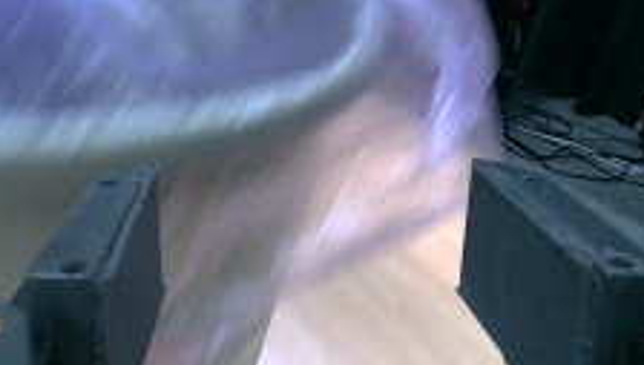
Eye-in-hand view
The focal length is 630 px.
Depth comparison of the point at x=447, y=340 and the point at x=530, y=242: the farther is the point at x=447, y=340.
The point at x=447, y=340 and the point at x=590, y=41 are 1.920 metres apart.
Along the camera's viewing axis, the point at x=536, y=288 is 0.085 metres out.
